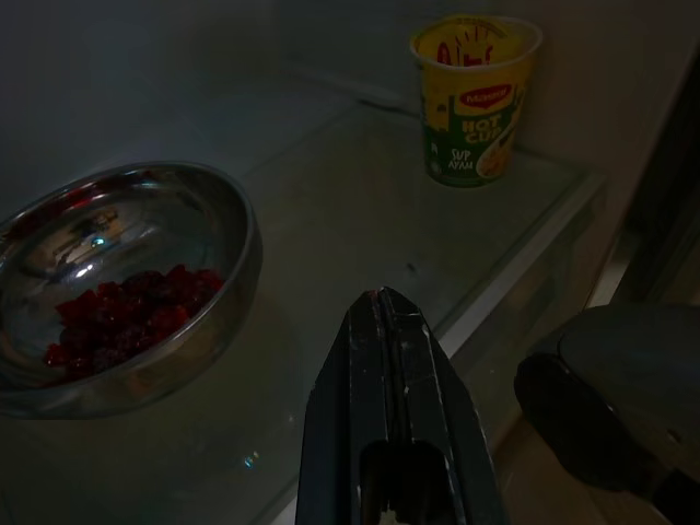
**Question:** At what distance from the camera does the point at (x=378, y=407) appear, in centimetres? Round it.
**Answer:** 7 centimetres

**Question:** how far is the point at (x=398, y=245) from the yellow noodle cup at (x=475, y=98) in real life
(in centimetres) Round it.
**Answer:** 11 centimetres

**Question:** What depth does the camera see the yellow noodle cup at (x=475, y=98) at, in centimetres? Round it.
**Answer:** 29 centimetres

**Question:** How much greater is the camera distance to the point at (x=54, y=260) than to the point at (x=304, y=489), in centimetres? Round it.
**Answer:** 21 centimetres

**Question:** Tell me which of the point at (x=207, y=280) and the point at (x=653, y=154) is more distant from the lens.
**Answer:** The point at (x=653, y=154)

